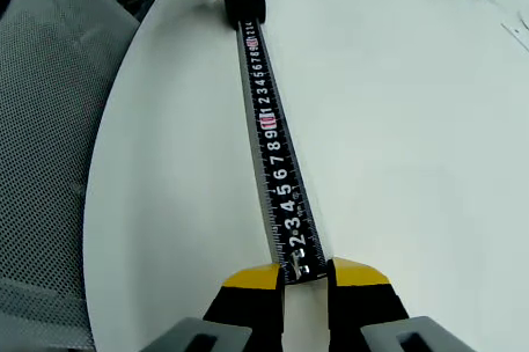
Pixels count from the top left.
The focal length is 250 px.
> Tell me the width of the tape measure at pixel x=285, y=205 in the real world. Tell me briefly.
Just about 26 mm.
